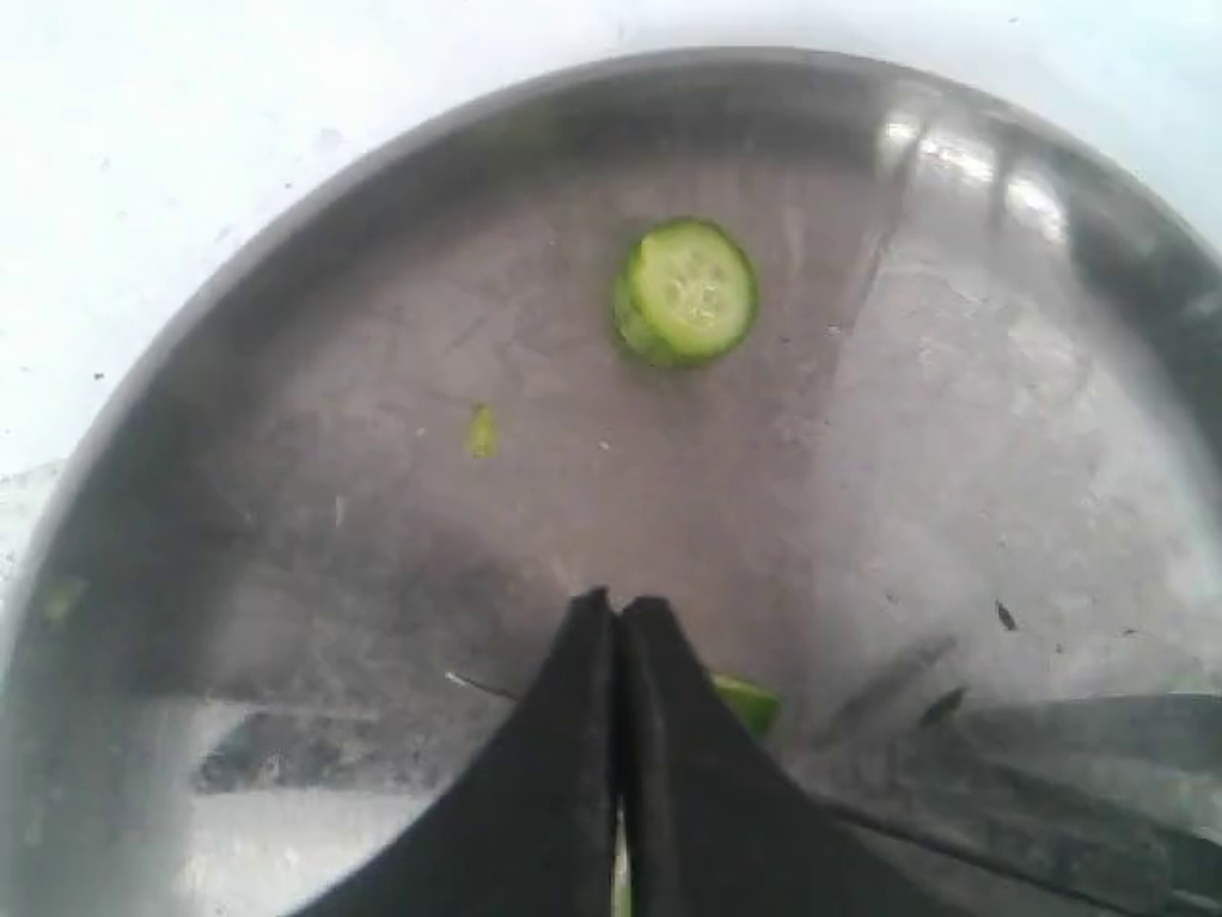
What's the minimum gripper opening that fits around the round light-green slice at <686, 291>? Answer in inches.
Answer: Around 1.1 in, I'd say.
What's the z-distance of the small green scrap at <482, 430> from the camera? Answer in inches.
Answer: 6.7 in or so.
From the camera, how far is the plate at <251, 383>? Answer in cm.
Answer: About 15.6 cm.
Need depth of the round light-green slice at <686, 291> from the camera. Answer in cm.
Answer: Approximately 17.1 cm.
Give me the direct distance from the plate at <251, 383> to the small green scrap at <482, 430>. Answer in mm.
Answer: They're about 39 mm apart.
